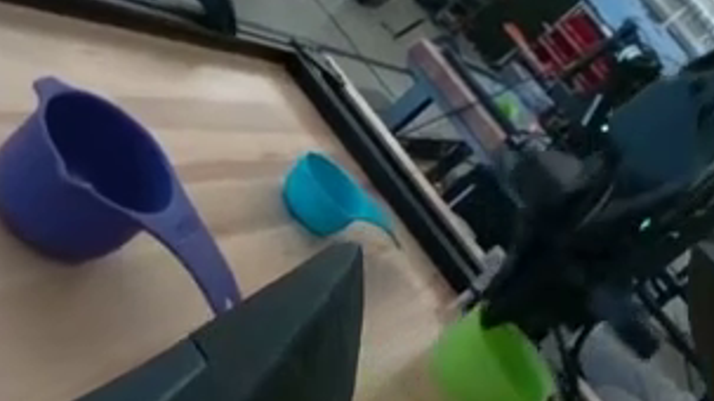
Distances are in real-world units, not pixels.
distance from pixel column 378, row 147 to pixel column 576, row 15 is roughly 4.32 m
Looking at pixel column 576, row 15 and pixel column 378, row 147, the one further back is pixel column 576, row 15.
From where the picture was taken, pixel column 491, row 48 is about 4.95 m away.
